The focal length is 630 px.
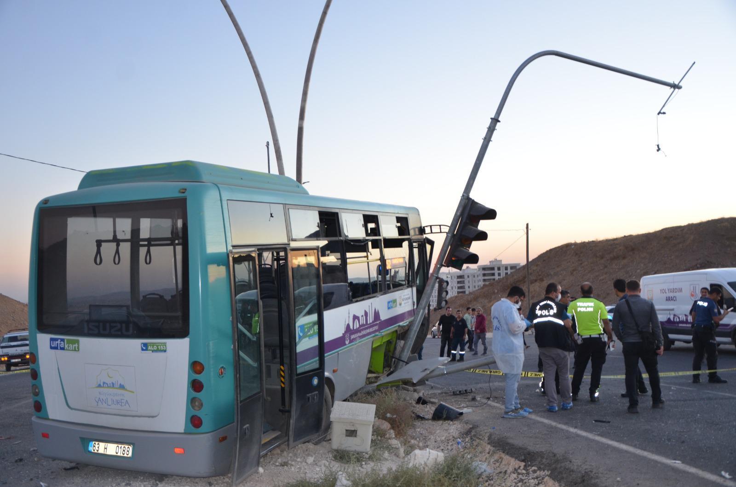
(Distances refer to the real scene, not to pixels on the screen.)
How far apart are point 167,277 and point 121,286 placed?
0.55m

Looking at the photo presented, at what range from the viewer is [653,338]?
9594 millimetres

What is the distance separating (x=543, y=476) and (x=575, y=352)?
437cm

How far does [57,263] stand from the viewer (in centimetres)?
659

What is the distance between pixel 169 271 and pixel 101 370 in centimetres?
122

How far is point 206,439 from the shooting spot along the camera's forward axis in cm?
587

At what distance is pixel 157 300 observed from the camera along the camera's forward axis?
6.07 metres

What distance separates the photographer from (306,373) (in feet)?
24.6

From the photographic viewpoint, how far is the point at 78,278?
21.1 feet

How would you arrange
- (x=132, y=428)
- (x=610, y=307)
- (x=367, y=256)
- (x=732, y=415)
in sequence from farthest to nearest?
1. (x=610, y=307)
2. (x=367, y=256)
3. (x=732, y=415)
4. (x=132, y=428)

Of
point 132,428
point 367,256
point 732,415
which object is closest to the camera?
point 132,428

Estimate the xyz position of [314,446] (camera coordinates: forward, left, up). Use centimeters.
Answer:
(796, 68, -256)

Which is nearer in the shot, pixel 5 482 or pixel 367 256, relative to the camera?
pixel 5 482

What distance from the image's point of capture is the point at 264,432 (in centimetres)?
733

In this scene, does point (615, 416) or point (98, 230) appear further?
point (615, 416)

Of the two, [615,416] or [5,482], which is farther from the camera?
[615,416]

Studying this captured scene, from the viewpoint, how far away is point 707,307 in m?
12.1

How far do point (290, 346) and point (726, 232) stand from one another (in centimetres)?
7302

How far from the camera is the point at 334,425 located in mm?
7629

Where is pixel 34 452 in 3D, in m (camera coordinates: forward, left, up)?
(8.10, 4.28, -2.69)

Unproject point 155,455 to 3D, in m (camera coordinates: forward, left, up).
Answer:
(5.92, 2.00, -1.99)

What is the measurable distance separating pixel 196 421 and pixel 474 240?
20.7 ft

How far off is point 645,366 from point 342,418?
16.2ft
